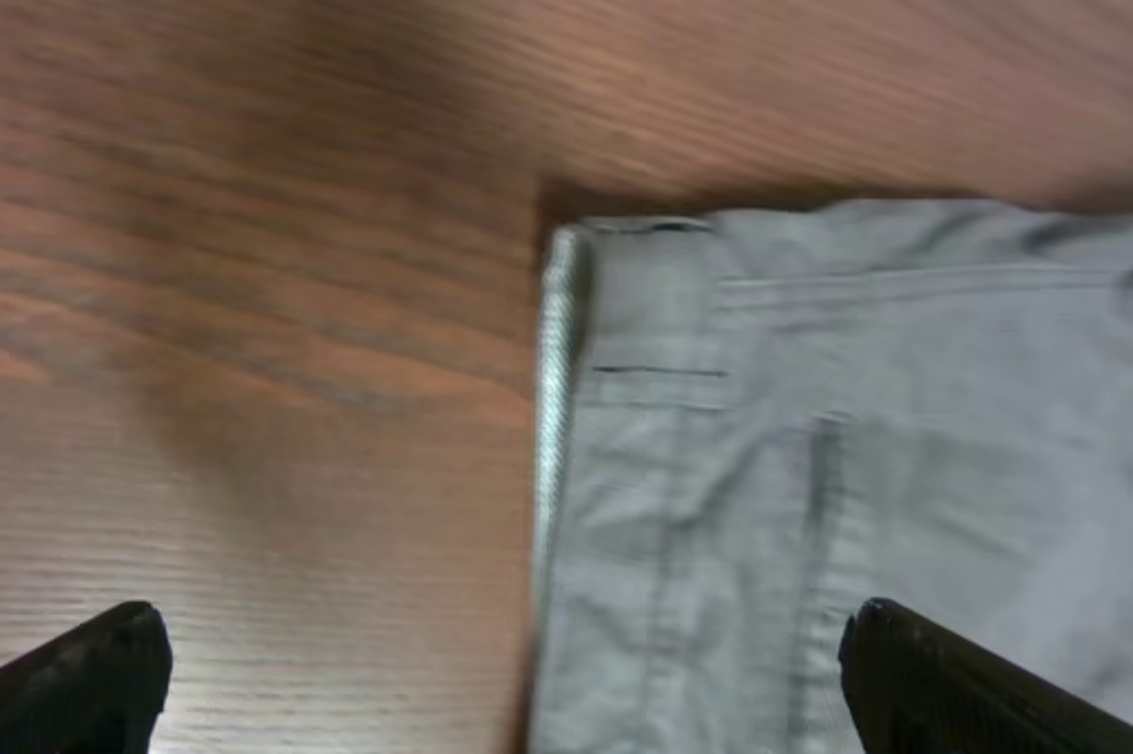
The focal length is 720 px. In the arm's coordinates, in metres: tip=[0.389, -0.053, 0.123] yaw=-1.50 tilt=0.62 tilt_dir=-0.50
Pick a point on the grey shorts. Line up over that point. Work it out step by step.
Grey shorts: at (875, 392)
Where the gripper would land: (348, 518)
Gap right in the image ≈ 0.179 m
Gap up in the image ≈ 0.042 m
Image right, in the arm's axes = (cos(yaw), sin(yaw)) = (cos(-1.50), sin(-1.50)) = (0.071, -0.997)
Image up, in the arm's axes = (-sin(yaw), cos(yaw)) = (0.997, 0.071)
Move = gap right × image right + gap up × image up = 0.179 × (0.071, -0.997) + 0.042 × (0.997, 0.071) = (0.055, -0.175) m
Goal = tip + move = (0.389, -0.053) + (0.055, -0.175) = (0.444, -0.228) m
Length of the move = √(0.055² + (-0.175)²) = 0.183 m
Lined up before moving (within 0.02 m)? 0.183 ≥ 0.02, so no
